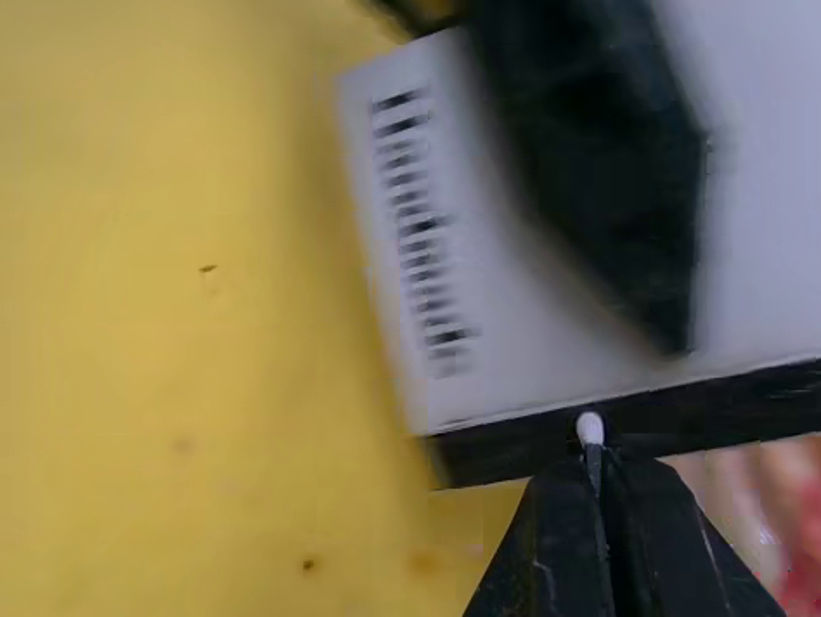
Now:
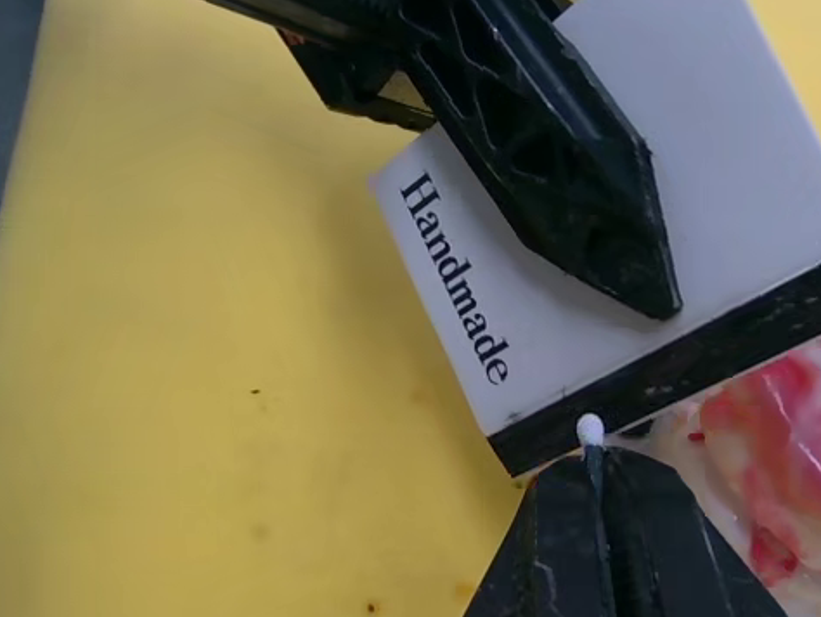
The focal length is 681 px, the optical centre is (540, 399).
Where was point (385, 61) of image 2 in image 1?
out of view
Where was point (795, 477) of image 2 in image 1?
out of view
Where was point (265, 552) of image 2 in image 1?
[188, 473]
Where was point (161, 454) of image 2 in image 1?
[71, 323]
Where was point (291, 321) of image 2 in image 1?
[270, 194]
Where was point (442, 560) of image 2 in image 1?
[408, 523]
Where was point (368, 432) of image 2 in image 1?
[343, 349]
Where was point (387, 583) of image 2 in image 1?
[336, 539]
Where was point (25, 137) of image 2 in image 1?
out of view
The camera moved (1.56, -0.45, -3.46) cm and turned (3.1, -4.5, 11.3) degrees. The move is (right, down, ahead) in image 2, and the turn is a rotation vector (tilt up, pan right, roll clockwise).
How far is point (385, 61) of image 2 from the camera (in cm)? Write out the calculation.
Same point in image 1: out of view, so can't triangulate
Depth by eye ≈ 13.4 cm
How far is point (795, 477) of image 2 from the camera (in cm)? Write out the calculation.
Same point in image 1: out of view, so can't triangulate
Depth by eye ≈ 15.0 cm
